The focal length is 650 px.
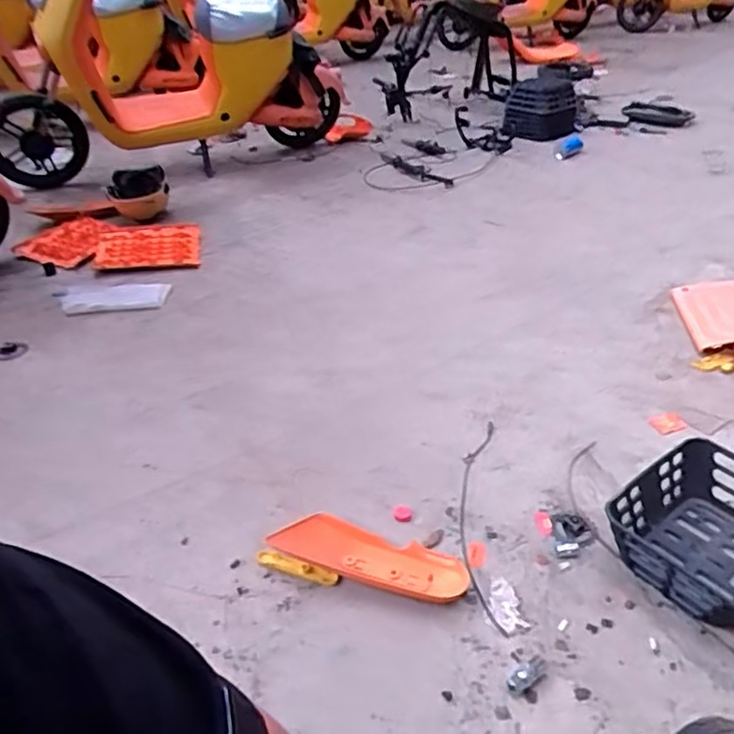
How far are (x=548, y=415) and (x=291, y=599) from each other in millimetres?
776

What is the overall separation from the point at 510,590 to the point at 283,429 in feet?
2.047

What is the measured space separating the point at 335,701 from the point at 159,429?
748mm

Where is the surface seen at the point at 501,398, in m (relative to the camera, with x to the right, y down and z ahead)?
(0.334, 0.078, 1.621)

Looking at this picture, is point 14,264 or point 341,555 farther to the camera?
point 14,264

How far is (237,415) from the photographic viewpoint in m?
1.536

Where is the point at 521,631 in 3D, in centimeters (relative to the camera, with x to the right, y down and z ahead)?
(25.8, 44.0, 108.9)

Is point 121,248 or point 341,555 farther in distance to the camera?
point 121,248

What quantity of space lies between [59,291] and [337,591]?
1412 millimetres

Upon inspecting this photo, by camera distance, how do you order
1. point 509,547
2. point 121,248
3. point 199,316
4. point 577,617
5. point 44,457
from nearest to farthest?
point 577,617 → point 509,547 → point 44,457 → point 199,316 → point 121,248

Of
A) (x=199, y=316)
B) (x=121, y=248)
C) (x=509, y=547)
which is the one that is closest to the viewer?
(x=509, y=547)

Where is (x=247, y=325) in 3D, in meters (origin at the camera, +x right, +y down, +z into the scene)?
(-0.349, -0.122, 1.911)

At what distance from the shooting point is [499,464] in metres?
1.446

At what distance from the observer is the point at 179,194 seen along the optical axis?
2718 mm

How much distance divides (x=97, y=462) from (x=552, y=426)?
103.2 centimetres

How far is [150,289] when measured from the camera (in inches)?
80.25

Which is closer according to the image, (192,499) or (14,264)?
(192,499)

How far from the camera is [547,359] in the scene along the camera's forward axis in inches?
69.53

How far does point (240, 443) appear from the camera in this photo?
1461 mm

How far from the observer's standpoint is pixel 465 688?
1009mm

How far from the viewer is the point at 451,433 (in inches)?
59.44

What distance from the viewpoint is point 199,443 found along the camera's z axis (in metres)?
1.445

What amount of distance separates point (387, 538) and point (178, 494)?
435 millimetres
